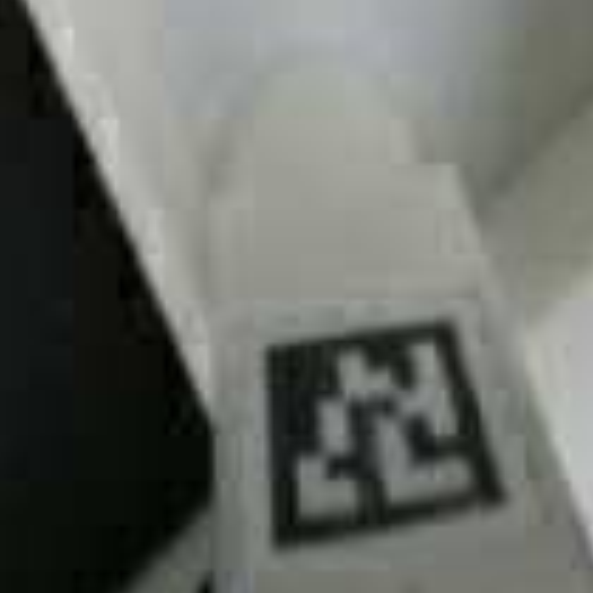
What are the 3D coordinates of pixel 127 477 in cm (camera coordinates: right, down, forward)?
(-2.8, 1.7, 15.4)

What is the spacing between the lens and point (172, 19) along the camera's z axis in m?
0.13

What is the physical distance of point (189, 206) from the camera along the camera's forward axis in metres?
0.13

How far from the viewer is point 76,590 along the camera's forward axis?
0.522ft

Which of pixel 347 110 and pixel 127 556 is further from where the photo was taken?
pixel 127 556

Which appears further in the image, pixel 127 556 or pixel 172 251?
pixel 127 556

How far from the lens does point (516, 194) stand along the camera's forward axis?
0.14 meters

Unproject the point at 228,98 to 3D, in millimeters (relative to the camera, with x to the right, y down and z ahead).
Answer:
(-10, -17, 136)

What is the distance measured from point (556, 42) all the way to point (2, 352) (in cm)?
9.2

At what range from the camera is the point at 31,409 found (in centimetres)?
15.0

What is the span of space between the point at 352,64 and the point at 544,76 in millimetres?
30

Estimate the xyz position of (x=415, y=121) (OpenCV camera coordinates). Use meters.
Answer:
(0.019, -0.015, 0.138)

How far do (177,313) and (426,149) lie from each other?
0.148 feet

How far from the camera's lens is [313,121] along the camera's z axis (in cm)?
12.8

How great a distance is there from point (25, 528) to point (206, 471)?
0.03 metres

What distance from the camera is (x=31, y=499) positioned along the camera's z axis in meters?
0.15

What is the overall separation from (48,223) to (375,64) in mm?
53

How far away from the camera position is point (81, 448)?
0.500 feet

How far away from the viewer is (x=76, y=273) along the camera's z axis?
14.5cm

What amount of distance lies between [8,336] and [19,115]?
0.02m
